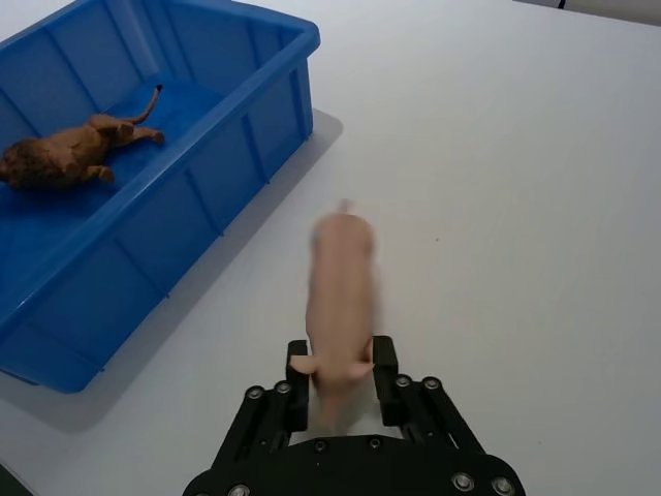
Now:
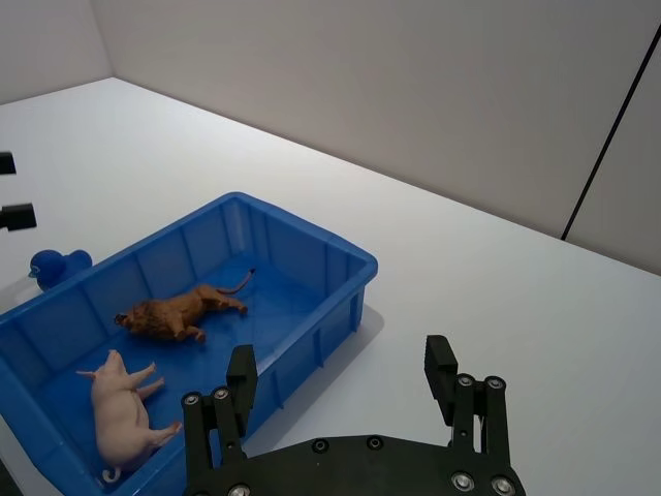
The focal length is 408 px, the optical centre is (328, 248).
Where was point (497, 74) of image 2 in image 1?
out of view
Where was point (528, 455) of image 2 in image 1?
[531, 242]
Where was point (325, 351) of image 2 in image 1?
[269, 164]
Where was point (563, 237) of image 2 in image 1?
[561, 5]
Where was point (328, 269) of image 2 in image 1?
[260, 62]
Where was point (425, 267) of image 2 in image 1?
[390, 60]
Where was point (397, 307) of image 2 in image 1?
[358, 108]
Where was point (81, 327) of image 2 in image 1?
out of view
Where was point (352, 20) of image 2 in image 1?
out of view
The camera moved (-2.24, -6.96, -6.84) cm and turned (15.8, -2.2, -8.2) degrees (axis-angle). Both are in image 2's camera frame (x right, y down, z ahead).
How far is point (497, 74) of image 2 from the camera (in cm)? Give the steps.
In image 1: out of view, so can't triangulate
Estimated depth: about 43.1 cm
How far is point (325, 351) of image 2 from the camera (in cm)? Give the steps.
In image 1: (269, 164)
Lens distortion: small
Corrected for the turn = (269, 164) rotated by (-15.8, 2.2, 8.2) degrees = (290, 271)
Disparity in y = 271 - 351 = -80 px
Pixels from centre = 271 - 248 = 23 px
Depth = (focal length * move down - pixels from centre * move ahead) / disparity = (408 * (-6.96) - 23 * (-6.84)) / (-80) = (-2839.68 - (-157.32)) / (-80) = -2682.36 / (-80) = 33.5 cm
